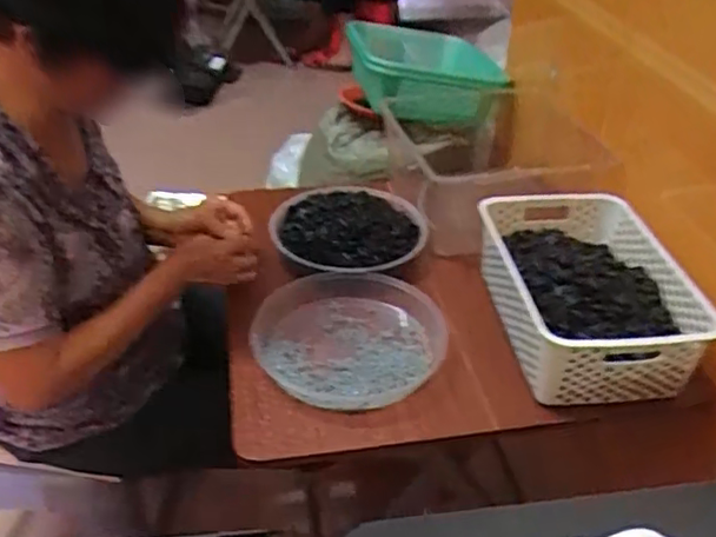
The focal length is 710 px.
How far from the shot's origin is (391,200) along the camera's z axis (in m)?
1.126

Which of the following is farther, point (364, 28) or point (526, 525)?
point (364, 28)

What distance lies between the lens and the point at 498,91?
1361 mm

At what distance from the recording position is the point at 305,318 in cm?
93.2

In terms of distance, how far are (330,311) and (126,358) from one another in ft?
0.880

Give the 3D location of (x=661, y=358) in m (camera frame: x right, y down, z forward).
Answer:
(0.334, 0.099, 0.774)

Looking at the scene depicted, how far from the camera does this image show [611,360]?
767 mm

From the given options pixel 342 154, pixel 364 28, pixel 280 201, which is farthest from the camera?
pixel 364 28

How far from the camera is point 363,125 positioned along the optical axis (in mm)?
1565

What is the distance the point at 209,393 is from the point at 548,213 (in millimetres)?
557

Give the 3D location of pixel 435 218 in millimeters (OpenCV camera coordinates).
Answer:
(120, -78, 1095)

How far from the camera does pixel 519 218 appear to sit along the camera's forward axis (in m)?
1.009

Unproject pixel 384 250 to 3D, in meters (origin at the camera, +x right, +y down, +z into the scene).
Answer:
(0.037, -0.026, 0.986)

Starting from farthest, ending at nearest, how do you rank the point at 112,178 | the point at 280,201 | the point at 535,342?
the point at 280,201
the point at 112,178
the point at 535,342

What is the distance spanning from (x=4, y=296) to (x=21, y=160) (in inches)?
6.00

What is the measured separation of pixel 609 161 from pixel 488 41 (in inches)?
38.81

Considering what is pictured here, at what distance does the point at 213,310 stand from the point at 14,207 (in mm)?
357

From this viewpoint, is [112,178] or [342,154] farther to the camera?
[342,154]

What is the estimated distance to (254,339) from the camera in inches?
34.14

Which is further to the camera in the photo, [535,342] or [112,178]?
[112,178]

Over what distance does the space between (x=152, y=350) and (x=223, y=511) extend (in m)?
0.469

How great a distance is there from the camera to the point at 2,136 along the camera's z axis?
2.556 feet

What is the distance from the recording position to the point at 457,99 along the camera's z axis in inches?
57.14
